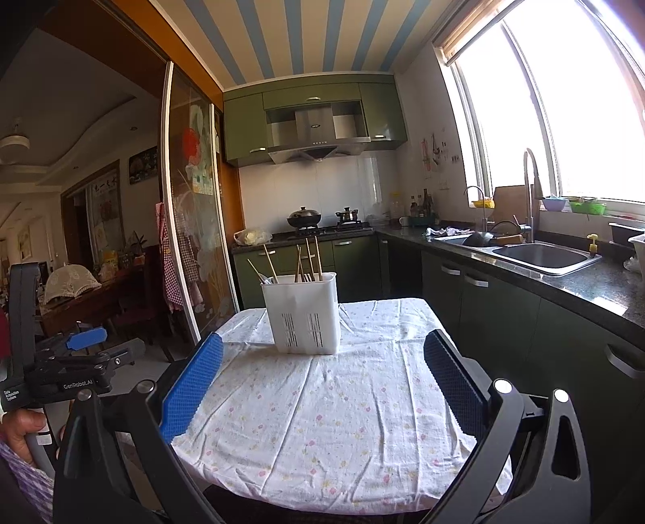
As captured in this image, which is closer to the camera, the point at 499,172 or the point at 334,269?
the point at 499,172

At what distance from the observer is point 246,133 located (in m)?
2.049

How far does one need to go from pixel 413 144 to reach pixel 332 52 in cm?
116.6

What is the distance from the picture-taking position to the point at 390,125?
2072 millimetres

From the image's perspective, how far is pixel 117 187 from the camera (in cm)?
244.4

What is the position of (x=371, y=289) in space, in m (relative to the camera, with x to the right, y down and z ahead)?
(0.462, 0.209, 2.215)

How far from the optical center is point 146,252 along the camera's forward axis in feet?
5.145

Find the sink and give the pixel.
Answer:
(542, 256)

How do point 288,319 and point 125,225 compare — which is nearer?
point 288,319

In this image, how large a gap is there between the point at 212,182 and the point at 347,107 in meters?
1.522

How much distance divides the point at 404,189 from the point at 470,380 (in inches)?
105.95

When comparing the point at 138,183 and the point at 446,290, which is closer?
the point at 446,290

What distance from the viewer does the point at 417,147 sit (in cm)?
204.0

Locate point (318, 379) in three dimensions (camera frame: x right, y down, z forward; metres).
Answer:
(-0.004, 0.199, 0.409)

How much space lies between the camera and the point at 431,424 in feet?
0.853

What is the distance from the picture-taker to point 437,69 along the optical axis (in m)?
1.308

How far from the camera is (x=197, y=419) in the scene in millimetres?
308

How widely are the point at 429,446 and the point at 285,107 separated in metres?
2.536
